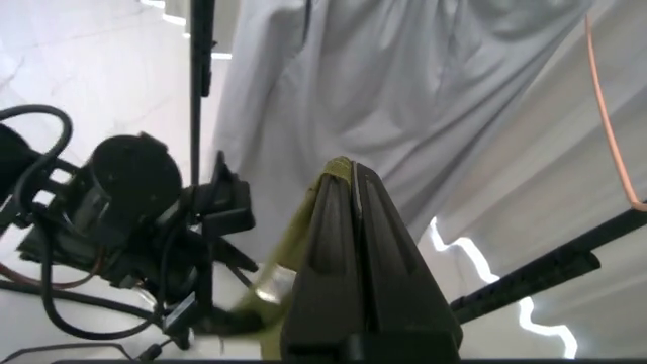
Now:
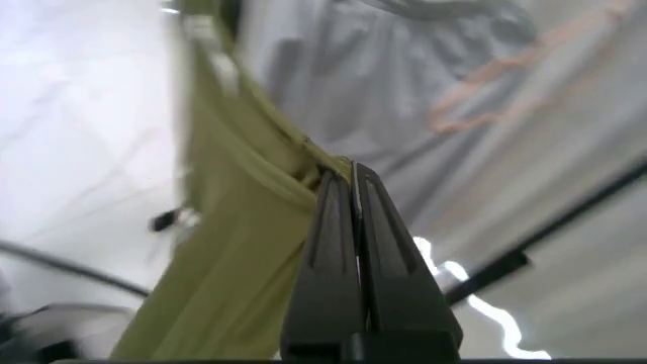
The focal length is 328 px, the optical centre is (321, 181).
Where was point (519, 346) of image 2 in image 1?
[533, 320]
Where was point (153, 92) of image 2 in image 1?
[120, 81]
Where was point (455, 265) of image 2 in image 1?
[466, 240]
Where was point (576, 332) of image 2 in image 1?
[597, 302]
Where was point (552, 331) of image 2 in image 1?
[570, 302]
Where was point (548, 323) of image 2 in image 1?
[566, 294]
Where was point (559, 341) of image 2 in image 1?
[578, 311]
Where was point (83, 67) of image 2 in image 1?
[34, 58]
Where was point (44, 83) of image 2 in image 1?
out of view
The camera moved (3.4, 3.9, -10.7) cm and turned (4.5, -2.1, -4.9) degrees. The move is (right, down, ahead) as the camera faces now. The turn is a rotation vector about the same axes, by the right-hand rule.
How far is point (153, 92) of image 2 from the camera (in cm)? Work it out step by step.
Match in image 1: (120, 81)
Lens distortion: small
With the camera's turn undone = (120, 81) rotated by (-4.5, 2.1, 4.9) degrees = (148, 95)
Parallax in x = 148 - 153 = -5 px, too small to triangulate
Depth ~ 143.1 cm
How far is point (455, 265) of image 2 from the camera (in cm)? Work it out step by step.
Match in image 1: (466, 240)
Lens distortion: small
With the camera's turn undone = (466, 240) rotated by (-4.5, 2.1, 4.9) degrees = (477, 282)
Parallax in x = 477 - 455 = 22 px
Pixels from centre = 477 - 321 = 156 px
Depth = (focal length * move right - pixels from centre * move ahead) / parallax = (328 * 3.4 - 156 * (-10.7)) / 22 = (1115.2 - (-1669.2)) / 22 = 2784.4 / 22 = 126.6 cm
